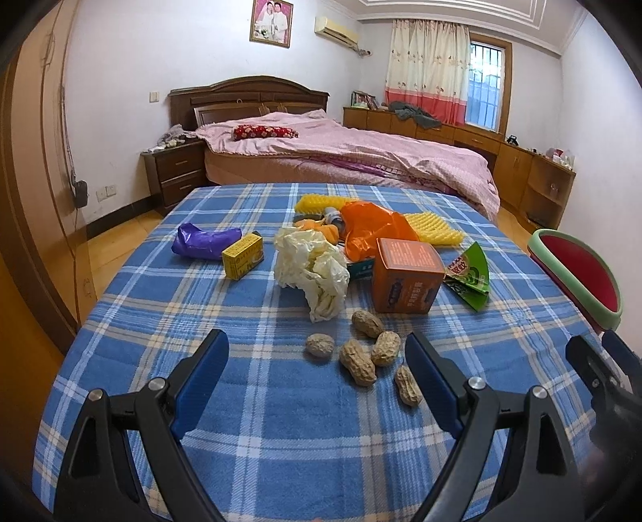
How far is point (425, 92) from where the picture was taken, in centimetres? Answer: I'd estimate 259.3 centimetres.
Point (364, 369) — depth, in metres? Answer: I'd estimate 0.135 metres.
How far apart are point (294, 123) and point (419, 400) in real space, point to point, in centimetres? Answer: I get 240.3 centimetres.
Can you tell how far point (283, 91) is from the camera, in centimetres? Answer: Point (283, 91) sits about 218.8 centimetres away.
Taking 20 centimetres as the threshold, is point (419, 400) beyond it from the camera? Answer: no
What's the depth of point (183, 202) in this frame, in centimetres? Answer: Estimated at 37.4 centimetres.
